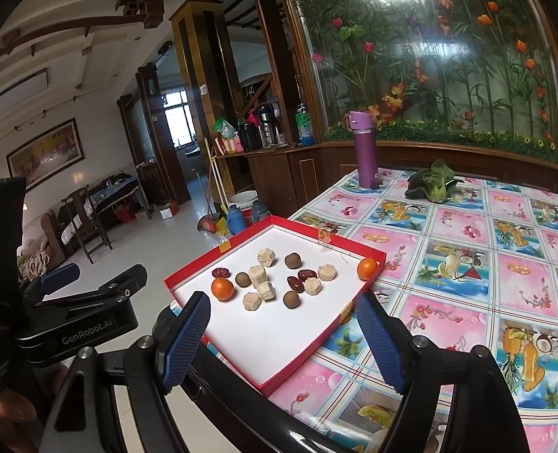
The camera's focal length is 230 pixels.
Input: Order pixel (x=408, y=198) and pixel (x=197, y=280) by distance to the camera: which is closest?
Output: pixel (x=197, y=280)
Input: Which has more distance from the camera: pixel (x=155, y=230) or pixel (x=230, y=183)?
Output: pixel (x=155, y=230)
Input: Where along the depth axis is pixel (x=356, y=393), counting from the camera? In meters, please. Roughly is fine. Digits only.
Output: 0.2
Input: distance from camera to pixel (x=145, y=59)? In meters, please. Roughly is fine. Digits only.
Output: 2.3
Input: Guess how far pixel (x=144, y=156) is from the lens. In meters, please. Roughly is fine. Digits only.
Output: 4.0
